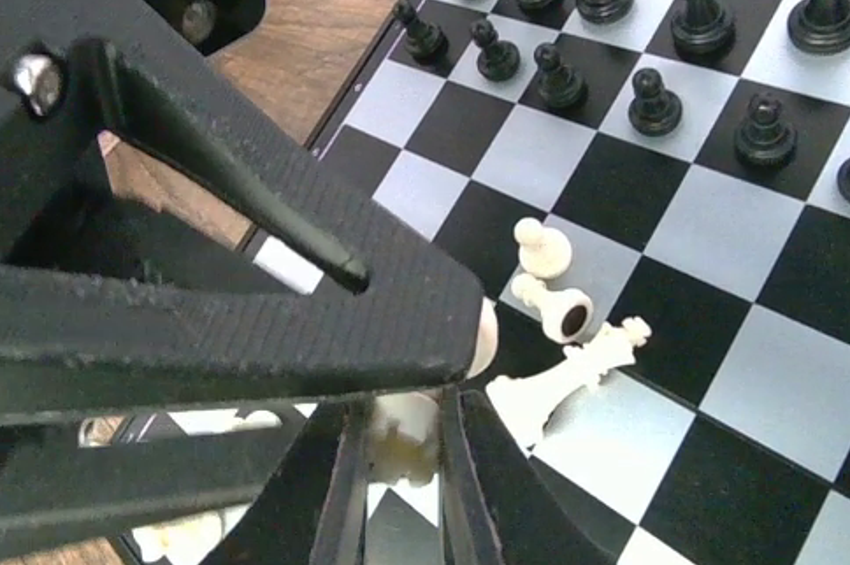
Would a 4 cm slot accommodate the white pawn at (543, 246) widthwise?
Yes.
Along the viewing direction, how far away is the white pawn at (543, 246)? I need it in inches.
7.9 in.
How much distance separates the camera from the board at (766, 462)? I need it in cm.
16.4 cm.
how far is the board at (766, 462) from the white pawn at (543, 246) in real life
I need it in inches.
3.0 in.
